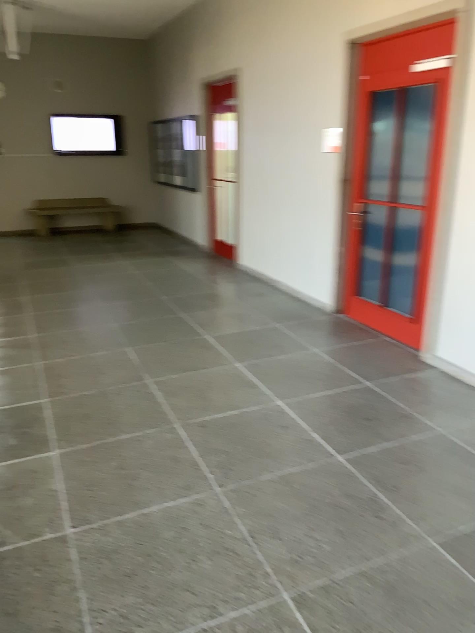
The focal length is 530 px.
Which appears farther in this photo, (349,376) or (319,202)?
(319,202)

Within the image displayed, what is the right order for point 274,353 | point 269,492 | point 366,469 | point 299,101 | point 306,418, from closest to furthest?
1. point 269,492
2. point 366,469
3. point 306,418
4. point 274,353
5. point 299,101

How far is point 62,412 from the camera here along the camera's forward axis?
3.23m

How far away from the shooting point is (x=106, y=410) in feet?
10.7

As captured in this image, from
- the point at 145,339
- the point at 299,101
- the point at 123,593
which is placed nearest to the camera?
the point at 123,593

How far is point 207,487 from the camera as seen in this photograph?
8.31ft

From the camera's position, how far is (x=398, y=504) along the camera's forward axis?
241 cm

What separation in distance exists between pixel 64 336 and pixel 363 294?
2.73 meters

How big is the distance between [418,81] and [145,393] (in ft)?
9.62

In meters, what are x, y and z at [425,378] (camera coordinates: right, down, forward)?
(1.33, 0.49, 3.71)

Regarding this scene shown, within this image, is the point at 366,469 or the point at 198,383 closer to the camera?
the point at 366,469

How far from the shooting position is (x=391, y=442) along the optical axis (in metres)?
2.90

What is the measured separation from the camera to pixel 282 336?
4.49 m

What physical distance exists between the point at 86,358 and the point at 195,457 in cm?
162

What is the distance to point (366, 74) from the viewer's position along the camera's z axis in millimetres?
4395

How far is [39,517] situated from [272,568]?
3.48 ft

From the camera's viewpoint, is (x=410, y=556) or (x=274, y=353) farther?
(x=274, y=353)

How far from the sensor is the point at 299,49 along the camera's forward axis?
4738mm

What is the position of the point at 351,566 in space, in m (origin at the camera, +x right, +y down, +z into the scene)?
(0.45, 1.00, 2.06)

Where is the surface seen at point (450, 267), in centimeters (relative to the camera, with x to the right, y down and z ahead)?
(152, -30, 375)

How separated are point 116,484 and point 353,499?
1.13 m

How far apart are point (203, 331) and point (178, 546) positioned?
257 cm

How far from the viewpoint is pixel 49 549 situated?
2.15m
